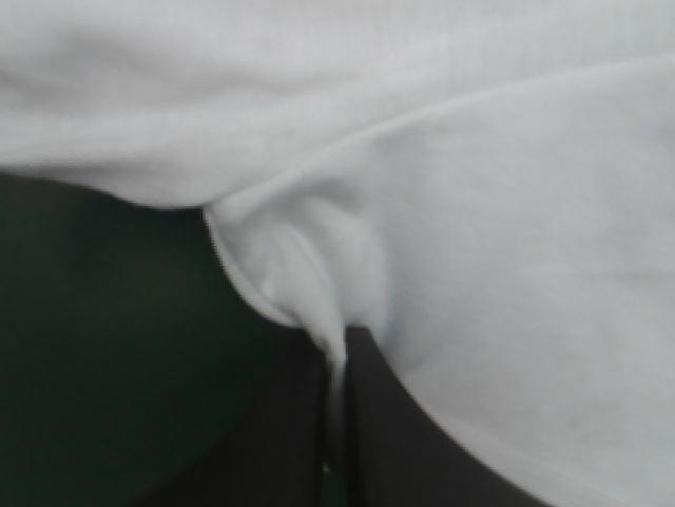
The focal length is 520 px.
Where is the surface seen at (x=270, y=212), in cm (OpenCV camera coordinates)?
(-1.2, -0.3, 10.3)

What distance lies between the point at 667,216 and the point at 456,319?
0.159 ft

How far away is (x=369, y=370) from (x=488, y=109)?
0.176 feet

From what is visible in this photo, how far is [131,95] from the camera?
0.306 ft

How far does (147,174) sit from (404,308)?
0.195 feet

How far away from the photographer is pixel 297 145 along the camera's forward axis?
0.318 feet

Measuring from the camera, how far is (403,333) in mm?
116

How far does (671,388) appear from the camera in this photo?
124 millimetres

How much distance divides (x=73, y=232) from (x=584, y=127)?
10.2cm

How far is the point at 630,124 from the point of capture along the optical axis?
0.338ft

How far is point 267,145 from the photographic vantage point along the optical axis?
0.315 feet

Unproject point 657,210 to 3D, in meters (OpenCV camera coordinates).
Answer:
(0.067, -0.003, 0.109)

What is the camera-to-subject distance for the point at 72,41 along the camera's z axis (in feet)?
0.286

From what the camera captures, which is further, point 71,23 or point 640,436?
point 640,436

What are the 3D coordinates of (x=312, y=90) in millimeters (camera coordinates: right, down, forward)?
(-4, -25, 95)

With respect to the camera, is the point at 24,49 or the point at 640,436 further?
the point at 640,436

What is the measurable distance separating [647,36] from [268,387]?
0.094m

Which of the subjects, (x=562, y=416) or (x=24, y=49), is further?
(x=562, y=416)

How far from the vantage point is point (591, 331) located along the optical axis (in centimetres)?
11.8

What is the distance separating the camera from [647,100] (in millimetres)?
102

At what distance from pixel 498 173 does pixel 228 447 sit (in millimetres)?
70
